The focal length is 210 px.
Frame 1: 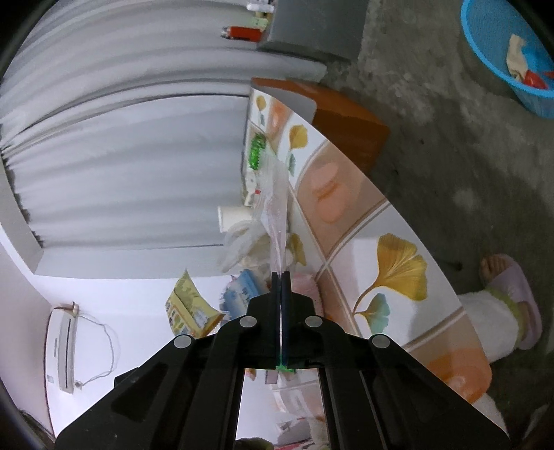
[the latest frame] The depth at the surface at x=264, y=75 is 88 cm.
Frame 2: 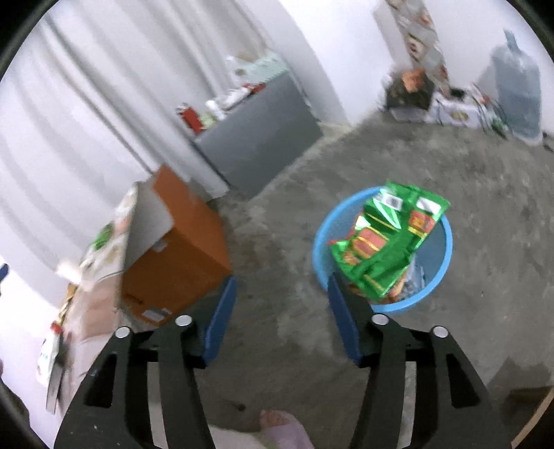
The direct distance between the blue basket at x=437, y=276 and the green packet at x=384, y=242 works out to 12 cm.
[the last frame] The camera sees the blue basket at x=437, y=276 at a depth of 25 cm.
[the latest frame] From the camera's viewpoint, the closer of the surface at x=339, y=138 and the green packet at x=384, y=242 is the green packet at x=384, y=242.
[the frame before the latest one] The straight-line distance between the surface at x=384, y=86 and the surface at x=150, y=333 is 229 cm.
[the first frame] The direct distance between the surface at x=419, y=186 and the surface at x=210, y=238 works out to 147 cm.
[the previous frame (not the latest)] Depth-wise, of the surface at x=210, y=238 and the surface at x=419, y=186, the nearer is the surface at x=419, y=186.
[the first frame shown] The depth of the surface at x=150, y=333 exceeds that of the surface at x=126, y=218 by 20 cm.
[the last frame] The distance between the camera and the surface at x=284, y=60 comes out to 88 cm.
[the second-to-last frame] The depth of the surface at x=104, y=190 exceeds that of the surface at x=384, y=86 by 44 cm.
